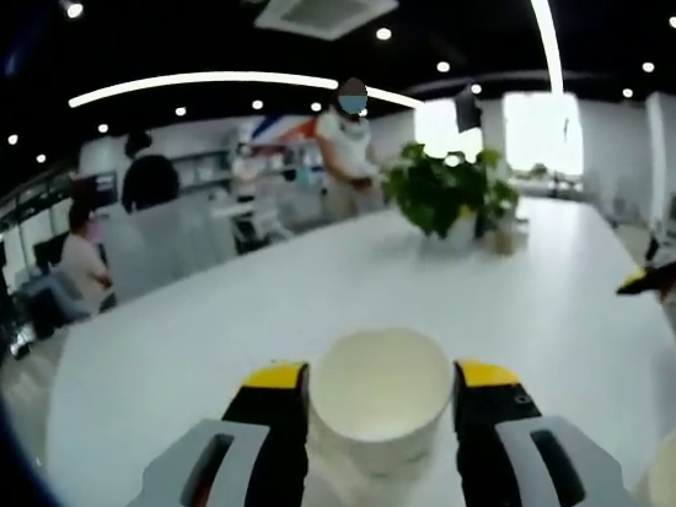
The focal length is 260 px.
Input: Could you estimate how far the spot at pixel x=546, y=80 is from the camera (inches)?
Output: The spot at pixel x=546, y=80 sits about 115.7 inches away.
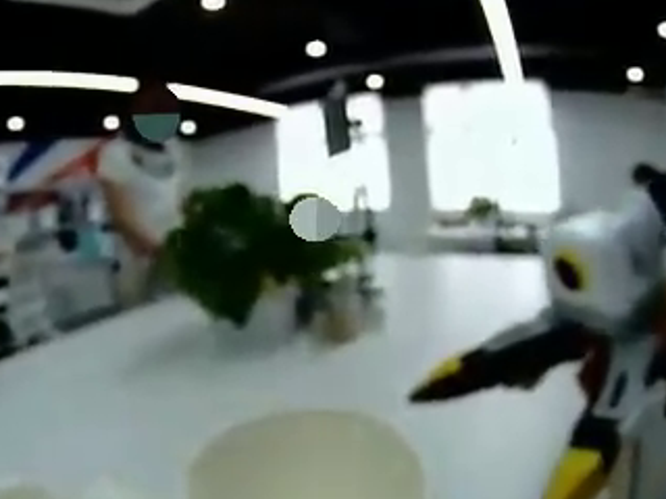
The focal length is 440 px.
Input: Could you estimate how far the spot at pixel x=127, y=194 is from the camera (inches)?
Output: The spot at pixel x=127, y=194 sits about 55.1 inches away.
